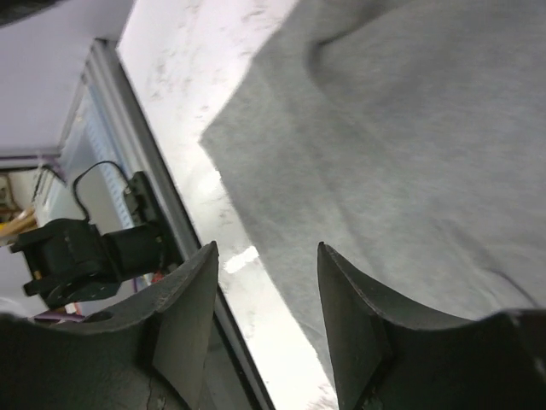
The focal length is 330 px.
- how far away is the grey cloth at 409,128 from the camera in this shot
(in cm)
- Approximately 21.2 cm
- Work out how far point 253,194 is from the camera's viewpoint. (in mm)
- Approximately 316 mm
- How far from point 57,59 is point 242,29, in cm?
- Approximately 35.9 cm
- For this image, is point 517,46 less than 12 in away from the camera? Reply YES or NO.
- YES
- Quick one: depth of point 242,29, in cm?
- Approximately 29.3 cm
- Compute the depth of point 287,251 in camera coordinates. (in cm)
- Approximately 30.0 cm
